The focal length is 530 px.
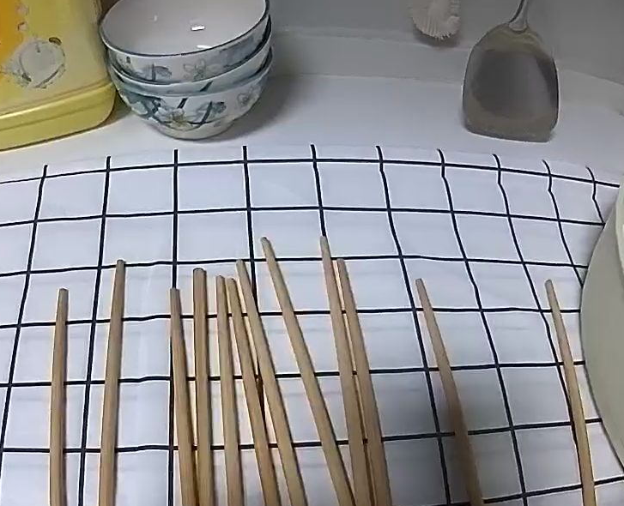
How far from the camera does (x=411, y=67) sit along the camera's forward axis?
0.474m

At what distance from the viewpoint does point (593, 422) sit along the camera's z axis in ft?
0.938

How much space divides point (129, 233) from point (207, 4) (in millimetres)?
185

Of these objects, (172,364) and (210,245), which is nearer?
(172,364)

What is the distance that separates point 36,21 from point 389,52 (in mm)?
299

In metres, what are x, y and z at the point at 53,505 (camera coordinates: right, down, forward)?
(-0.124, 0.121, 0.211)

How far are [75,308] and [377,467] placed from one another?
194 mm

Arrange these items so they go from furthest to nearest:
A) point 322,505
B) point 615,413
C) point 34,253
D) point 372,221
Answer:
point 372,221, point 34,253, point 615,413, point 322,505

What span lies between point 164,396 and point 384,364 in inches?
4.82

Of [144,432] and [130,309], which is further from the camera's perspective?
[130,309]

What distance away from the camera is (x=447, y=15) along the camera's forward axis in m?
0.424

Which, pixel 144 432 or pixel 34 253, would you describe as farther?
pixel 34 253

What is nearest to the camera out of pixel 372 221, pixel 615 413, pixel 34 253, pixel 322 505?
pixel 322 505

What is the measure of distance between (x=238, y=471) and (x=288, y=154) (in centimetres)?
21.7

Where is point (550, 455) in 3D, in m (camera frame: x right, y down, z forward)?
(0.144, 0.108, 0.268)

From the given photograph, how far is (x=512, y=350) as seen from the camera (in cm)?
30.8

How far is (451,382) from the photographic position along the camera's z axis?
0.286 meters

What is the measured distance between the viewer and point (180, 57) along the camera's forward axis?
1.004ft

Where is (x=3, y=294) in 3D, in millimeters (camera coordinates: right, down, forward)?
(-190, 20, 286)

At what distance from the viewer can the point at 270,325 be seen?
0.971 ft

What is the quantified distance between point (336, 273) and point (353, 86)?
0.217m

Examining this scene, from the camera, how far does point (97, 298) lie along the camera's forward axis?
293 millimetres

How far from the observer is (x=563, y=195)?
15.41 inches
